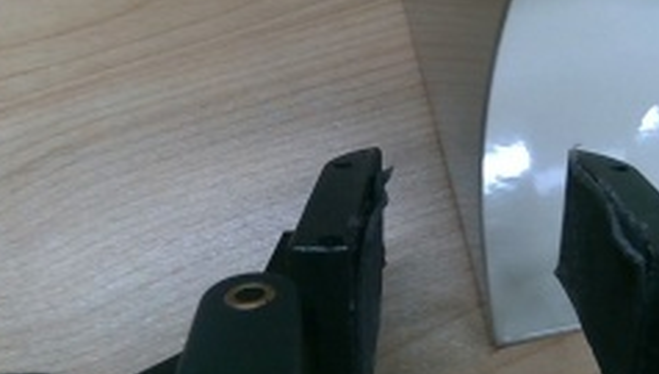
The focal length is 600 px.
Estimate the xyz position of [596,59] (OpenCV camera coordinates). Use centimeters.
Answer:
(6.3, -3.0, 13.4)

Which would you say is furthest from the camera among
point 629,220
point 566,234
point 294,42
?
point 294,42

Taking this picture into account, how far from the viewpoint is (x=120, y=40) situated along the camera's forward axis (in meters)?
0.141

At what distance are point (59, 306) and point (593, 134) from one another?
0.112 m

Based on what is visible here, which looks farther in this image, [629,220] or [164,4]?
[164,4]

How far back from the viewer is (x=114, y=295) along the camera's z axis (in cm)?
11.7

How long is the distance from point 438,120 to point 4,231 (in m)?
0.087

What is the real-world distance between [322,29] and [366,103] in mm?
23

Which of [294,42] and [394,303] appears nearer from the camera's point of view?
[394,303]

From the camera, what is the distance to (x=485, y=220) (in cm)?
11.9

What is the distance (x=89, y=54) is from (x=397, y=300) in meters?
0.087

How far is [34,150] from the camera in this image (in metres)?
0.130

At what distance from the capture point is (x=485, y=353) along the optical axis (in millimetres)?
109

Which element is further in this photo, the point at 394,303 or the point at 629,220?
the point at 394,303

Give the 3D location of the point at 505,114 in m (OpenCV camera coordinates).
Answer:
(0.039, -0.016, 0.129)

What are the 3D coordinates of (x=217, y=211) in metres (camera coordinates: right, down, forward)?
(-0.022, 0.005, 0.123)

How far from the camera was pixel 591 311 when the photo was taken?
0.271 feet

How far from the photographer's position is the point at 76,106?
0.134 m

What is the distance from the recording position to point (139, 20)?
0.470 ft

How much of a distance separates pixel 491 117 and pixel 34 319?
3.82 inches

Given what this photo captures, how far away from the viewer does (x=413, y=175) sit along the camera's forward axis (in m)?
0.124

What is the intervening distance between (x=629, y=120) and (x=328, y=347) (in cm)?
9.1

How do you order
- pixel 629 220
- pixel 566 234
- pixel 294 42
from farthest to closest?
pixel 294 42 → pixel 566 234 → pixel 629 220
